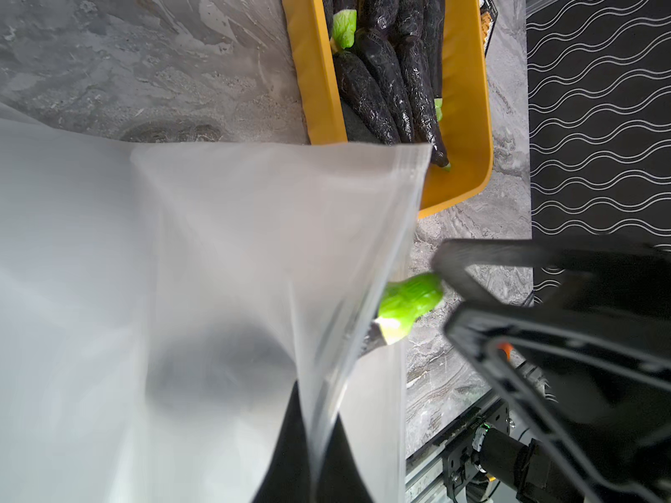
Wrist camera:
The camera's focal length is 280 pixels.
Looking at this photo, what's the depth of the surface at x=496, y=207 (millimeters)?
537 millimetres

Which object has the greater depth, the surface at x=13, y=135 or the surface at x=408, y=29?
the surface at x=408, y=29

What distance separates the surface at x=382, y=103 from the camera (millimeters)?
285 millimetres

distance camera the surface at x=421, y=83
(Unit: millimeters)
320 millimetres

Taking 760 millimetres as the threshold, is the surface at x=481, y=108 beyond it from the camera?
no

